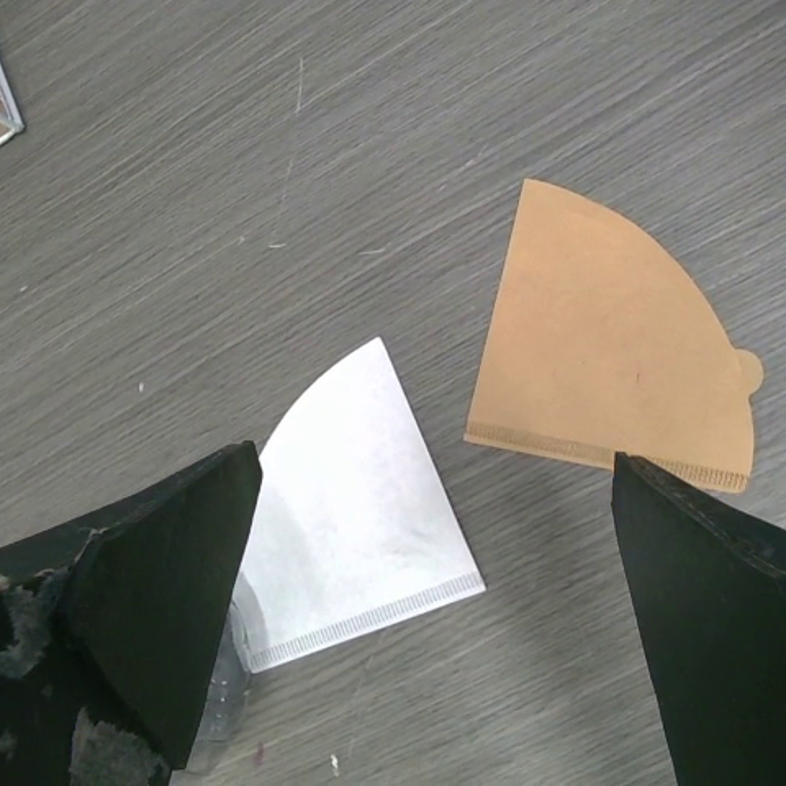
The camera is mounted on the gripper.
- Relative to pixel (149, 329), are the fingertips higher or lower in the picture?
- Lower
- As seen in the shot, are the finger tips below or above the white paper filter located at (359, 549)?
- Above
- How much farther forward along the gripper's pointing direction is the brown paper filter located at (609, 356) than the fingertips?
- Around 0.101 m
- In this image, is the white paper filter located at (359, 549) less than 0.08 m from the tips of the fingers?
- No
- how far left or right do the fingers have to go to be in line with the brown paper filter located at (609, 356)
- Right by 0.072 m
